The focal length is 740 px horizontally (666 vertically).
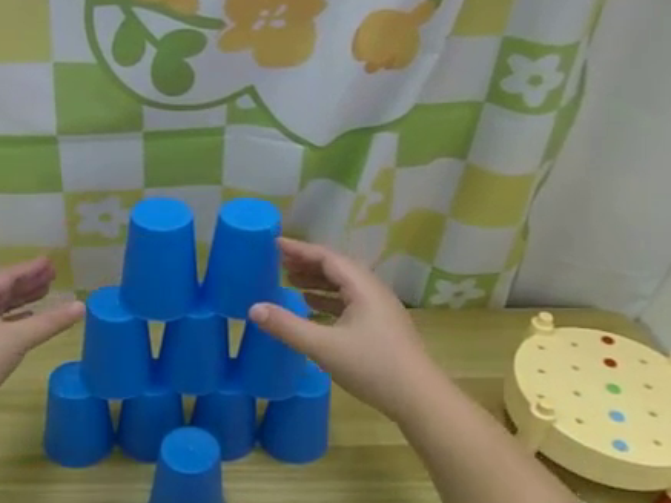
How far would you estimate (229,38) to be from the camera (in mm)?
573

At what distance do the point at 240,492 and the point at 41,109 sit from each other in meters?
0.387

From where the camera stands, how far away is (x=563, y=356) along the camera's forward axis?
712 millimetres

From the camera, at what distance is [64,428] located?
58.3 cm

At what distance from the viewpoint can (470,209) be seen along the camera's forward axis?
751 millimetres

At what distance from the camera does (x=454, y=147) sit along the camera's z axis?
2.335 ft

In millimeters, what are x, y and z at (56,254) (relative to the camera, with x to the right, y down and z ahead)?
(-268, 5, 688)

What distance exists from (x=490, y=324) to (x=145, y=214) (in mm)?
508

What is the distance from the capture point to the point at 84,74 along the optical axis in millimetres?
570

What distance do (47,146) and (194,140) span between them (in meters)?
0.130

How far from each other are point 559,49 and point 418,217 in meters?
0.220

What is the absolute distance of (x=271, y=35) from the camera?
22.78 inches

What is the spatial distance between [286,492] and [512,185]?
36.5 centimetres

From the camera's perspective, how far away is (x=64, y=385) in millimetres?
571

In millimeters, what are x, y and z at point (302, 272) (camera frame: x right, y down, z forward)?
(-22, 15, 498)

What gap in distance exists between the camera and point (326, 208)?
697 mm

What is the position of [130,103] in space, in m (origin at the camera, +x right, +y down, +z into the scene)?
(-0.168, -0.135, 0.587)
